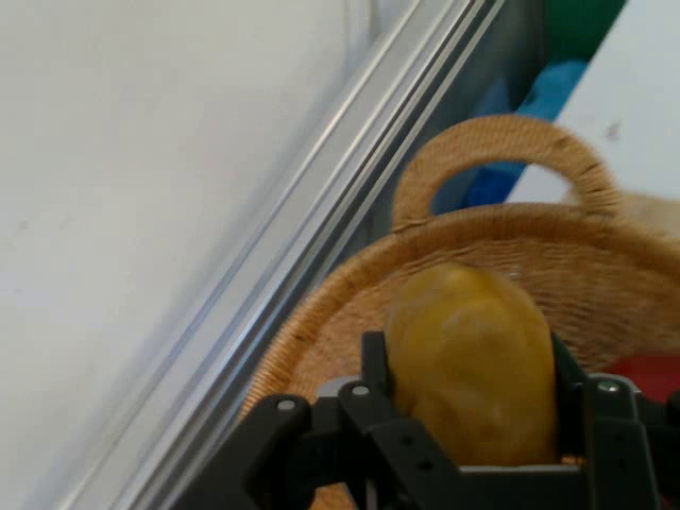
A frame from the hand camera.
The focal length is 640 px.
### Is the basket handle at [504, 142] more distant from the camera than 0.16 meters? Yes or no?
Yes

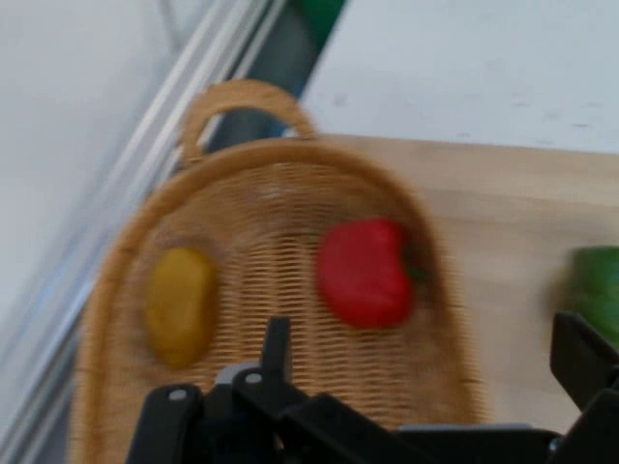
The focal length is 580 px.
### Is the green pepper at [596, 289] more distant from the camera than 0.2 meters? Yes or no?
Yes

